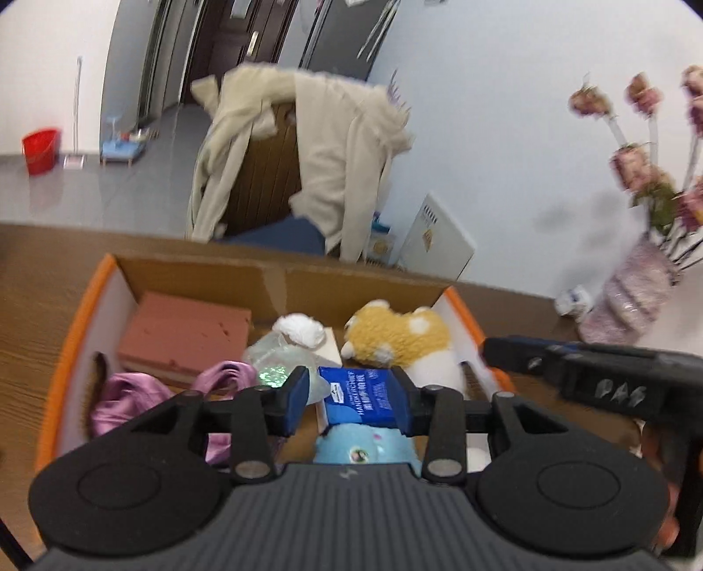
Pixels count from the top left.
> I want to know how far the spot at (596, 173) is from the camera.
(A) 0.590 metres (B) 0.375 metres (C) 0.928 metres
A
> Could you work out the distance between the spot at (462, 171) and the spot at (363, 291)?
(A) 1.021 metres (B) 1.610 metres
A
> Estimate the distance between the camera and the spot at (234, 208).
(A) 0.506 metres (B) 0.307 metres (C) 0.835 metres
C
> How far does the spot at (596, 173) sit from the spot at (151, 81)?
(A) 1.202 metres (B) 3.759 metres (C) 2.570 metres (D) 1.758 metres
B
